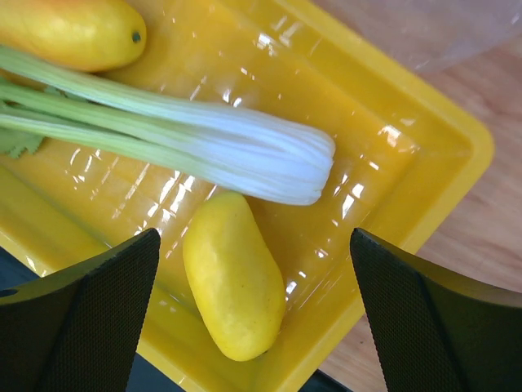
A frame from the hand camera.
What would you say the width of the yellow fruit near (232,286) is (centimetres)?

6.0 centimetres

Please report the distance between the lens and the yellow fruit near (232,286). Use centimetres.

20.5 centimetres

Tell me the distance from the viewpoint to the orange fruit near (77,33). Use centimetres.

20.5 centimetres

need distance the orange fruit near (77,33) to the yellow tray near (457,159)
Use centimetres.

25.4 centimetres

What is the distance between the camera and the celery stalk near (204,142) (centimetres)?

21.8 centimetres

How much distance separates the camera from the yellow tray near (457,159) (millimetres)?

189 millimetres

